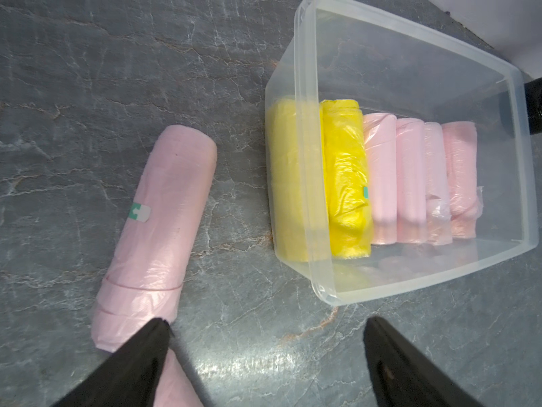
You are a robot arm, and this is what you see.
Could you tell me how far to the left or right the pink roll at (x=378, y=122) is from the fingers? Don't use digits.

twelve centimetres right

My camera shows the pink roll at (x=378, y=122); should I move up or down in this frame to point straight at it?

up

Tell me the along-axis distance from the gripper's tips to the pink roll at (x=378, y=122). Don't use digits.

eighteen centimetres

